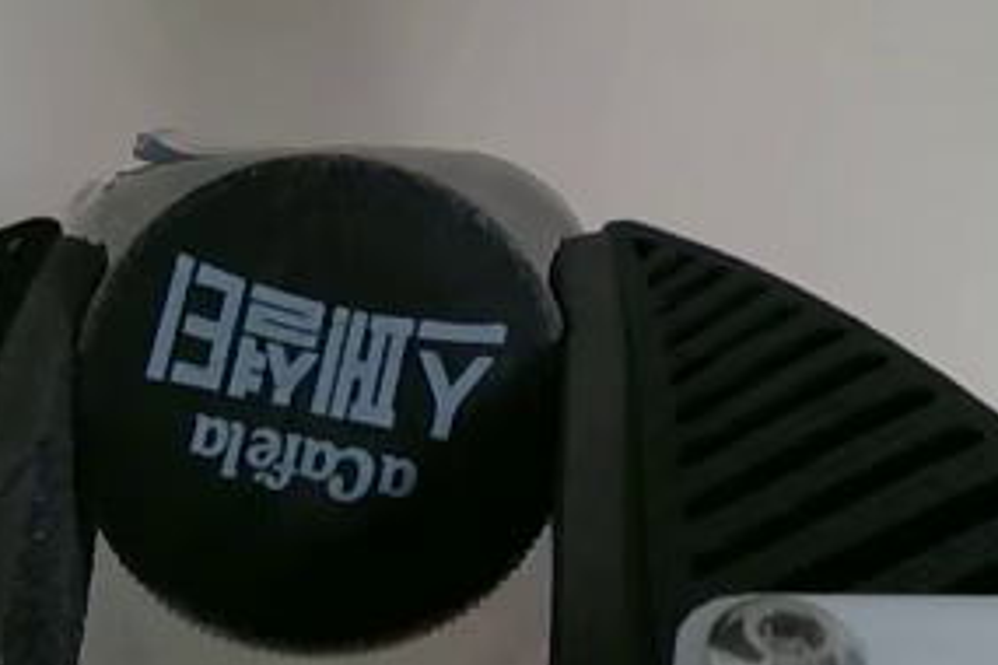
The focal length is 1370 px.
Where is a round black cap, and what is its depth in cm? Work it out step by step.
Location: (320, 344)
Opposite edges: (316, 155), (316, 649)
Span in pixels = 649 - 155 = 494 px
Real span: about 3.9 cm
Depth = focal length * real span / span in pixels = 1370 * 3.9 / 494 = 10.8 cm
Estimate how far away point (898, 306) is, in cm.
30.7
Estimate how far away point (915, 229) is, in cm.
31.4
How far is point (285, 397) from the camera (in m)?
0.106
